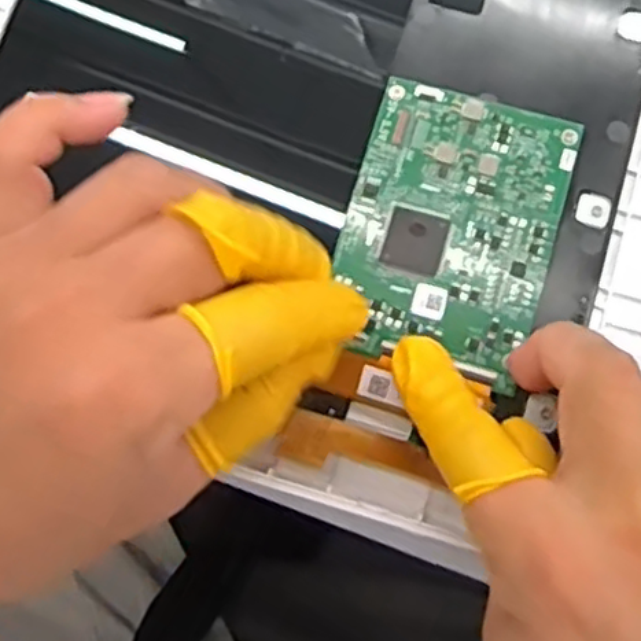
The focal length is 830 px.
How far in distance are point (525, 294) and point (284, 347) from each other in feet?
0.314

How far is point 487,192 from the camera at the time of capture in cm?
27.0

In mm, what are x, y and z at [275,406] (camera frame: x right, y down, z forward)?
(-11, 23, 236)

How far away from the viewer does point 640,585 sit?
0.200m

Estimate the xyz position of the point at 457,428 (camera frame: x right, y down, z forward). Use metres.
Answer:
(0.039, 0.030, 0.235)

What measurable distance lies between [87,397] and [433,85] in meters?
0.158

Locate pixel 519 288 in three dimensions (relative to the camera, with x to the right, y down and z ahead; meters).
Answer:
(0.066, -0.011, 0.266)

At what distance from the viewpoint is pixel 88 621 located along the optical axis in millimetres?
462

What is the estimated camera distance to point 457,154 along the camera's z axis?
0.272 m

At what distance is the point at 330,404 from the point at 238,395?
57 mm

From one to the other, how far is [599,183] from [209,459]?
15.3 cm

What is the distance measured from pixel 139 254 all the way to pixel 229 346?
31mm

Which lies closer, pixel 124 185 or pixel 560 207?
pixel 124 185

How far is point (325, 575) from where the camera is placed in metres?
0.556

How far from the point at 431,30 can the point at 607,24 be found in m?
0.063

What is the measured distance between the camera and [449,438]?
0.770ft

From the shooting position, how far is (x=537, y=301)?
266 mm

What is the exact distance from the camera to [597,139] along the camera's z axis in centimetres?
27.0

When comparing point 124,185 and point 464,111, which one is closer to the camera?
point 124,185

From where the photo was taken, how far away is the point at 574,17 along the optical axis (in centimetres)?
27.5

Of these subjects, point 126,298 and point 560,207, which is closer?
point 126,298
